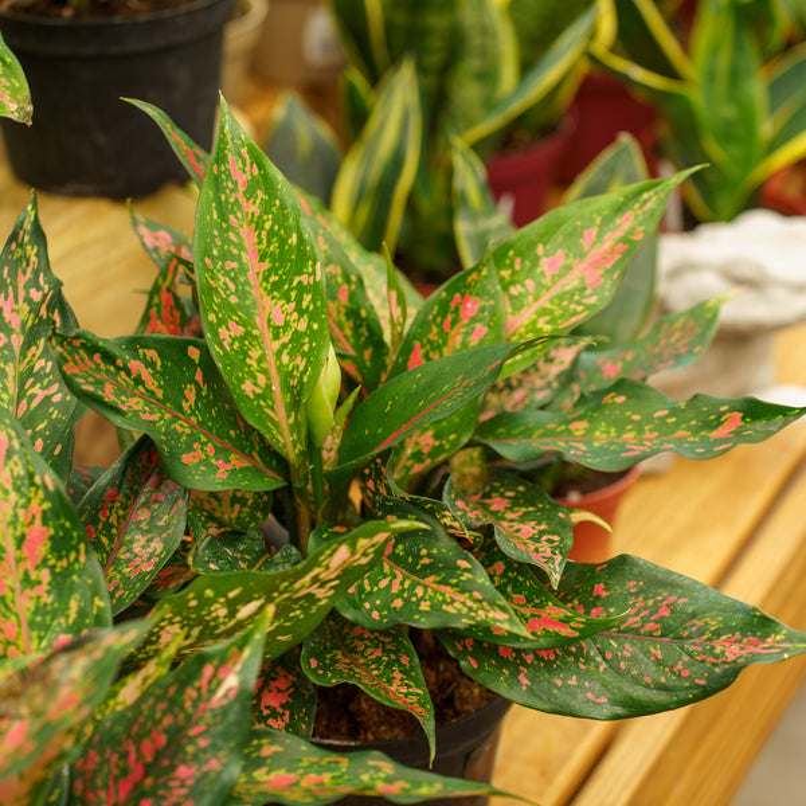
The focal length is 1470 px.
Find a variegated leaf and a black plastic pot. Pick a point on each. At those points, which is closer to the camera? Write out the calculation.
Variegated leaf: pixel (261, 289), depth ≈ 80.3 cm
Black plastic pot: pixel (452, 751), depth ≈ 88.8 cm
Depths: 80.3 < 88.8
Closer: variegated leaf
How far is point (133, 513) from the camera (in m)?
0.839
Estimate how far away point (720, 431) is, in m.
0.861
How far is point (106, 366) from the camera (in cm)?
77.9
